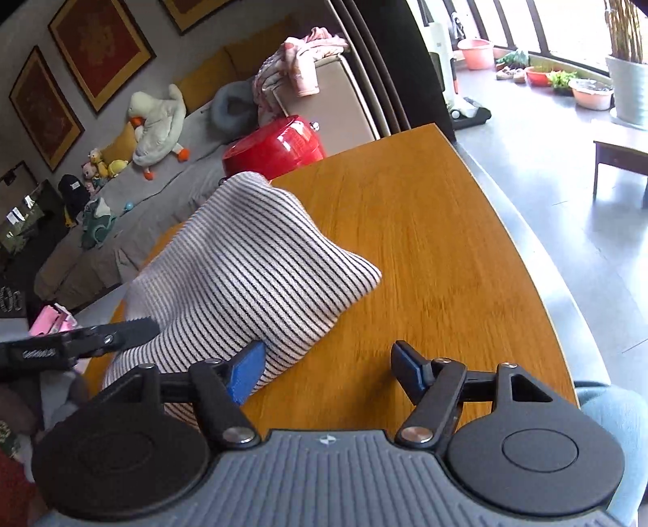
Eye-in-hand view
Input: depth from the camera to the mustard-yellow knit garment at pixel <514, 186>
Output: I don't see a mustard-yellow knit garment.
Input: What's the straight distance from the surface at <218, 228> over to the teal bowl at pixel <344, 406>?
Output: I'd need a view that shows the teal bowl, and this one doesn't.
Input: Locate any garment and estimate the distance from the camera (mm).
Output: <251, 276>, 176 mm
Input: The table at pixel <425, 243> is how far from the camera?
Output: 219 mm
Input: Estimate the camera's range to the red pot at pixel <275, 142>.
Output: 645 mm
